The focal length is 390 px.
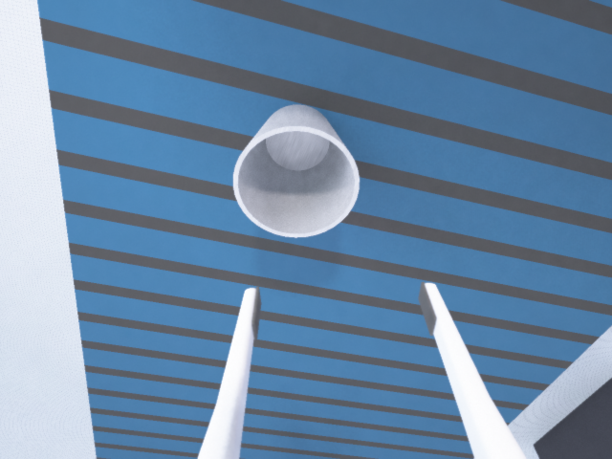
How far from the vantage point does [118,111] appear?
299 millimetres

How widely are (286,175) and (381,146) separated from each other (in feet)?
0.26

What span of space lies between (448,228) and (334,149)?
0.470 ft

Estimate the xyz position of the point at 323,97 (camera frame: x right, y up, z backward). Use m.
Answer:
(0.013, 0.099, -0.294)

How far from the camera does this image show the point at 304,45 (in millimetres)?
273

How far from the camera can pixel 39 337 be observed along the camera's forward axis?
5.204 feet

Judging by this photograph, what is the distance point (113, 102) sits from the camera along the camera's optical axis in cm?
29.6

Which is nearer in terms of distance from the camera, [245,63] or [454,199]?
[245,63]

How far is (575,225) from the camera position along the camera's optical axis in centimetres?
36.3

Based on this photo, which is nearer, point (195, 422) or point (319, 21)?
point (319, 21)

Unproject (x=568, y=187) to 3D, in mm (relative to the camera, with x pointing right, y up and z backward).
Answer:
(228, 36, -340)

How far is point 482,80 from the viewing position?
28.8 centimetres

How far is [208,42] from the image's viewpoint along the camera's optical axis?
0.27 m

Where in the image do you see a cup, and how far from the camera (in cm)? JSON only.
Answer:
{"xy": [296, 175], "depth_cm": 32.0}

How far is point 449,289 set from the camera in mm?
410

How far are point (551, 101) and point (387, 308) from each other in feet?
0.80

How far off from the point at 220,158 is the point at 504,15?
8.99 inches

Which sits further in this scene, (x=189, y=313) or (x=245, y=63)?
(x=189, y=313)
